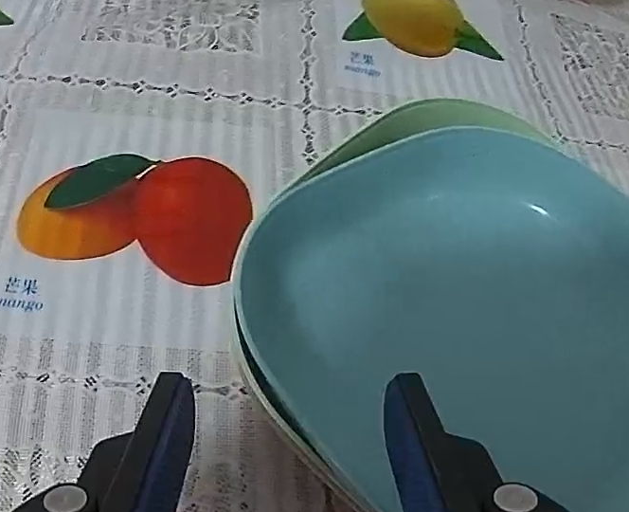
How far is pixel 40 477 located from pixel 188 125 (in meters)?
0.139

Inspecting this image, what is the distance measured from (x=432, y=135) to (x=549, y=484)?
0.111 meters

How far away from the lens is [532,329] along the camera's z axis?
0.174 m

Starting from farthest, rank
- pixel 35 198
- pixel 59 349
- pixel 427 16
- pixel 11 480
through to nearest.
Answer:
pixel 427 16, pixel 35 198, pixel 59 349, pixel 11 480

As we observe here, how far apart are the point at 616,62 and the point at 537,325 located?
0.705 feet

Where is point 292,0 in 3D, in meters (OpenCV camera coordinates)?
(-0.010, -0.126, 0.270)

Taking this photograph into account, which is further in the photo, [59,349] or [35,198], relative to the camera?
[35,198]

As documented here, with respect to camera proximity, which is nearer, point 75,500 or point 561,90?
point 75,500

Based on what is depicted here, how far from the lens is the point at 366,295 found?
0.555ft

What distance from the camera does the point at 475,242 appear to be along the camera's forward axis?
0.597 ft

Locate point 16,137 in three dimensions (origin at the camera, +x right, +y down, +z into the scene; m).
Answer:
(-0.115, -0.045, 0.201)

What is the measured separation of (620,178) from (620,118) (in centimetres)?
4.7

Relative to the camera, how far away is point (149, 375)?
6.57 inches

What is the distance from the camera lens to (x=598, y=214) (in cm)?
18.2

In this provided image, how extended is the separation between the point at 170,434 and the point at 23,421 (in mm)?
83

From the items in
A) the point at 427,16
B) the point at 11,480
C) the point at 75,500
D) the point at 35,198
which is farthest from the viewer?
the point at 427,16

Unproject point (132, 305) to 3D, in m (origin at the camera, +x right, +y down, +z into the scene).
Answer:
(-0.057, 0.016, 0.177)

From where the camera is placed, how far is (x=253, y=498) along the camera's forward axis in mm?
153

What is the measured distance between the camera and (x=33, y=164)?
19.6cm

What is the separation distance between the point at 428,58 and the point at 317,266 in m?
0.147

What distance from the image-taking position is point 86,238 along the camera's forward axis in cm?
18.6

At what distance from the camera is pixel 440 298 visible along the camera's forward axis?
0.174 m

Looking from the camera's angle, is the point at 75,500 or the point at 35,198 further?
the point at 35,198
